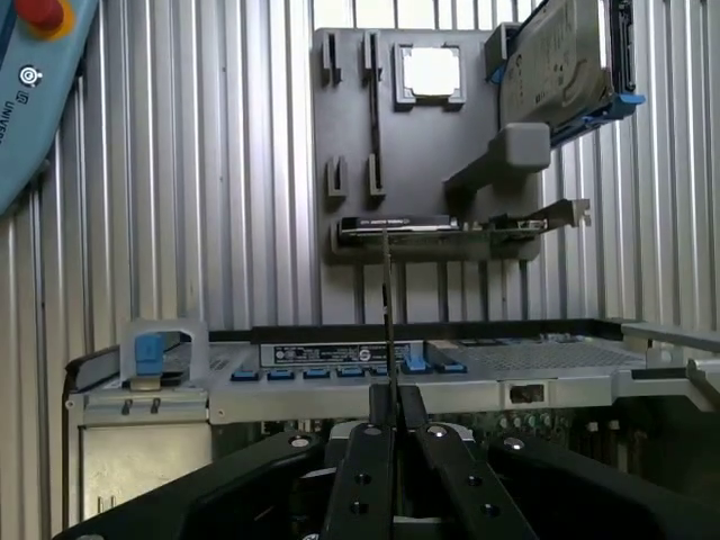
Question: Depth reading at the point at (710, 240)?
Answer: 0.457 m

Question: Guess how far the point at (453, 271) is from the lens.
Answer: 0.427 m

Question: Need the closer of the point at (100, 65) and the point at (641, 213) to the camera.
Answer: The point at (100, 65)

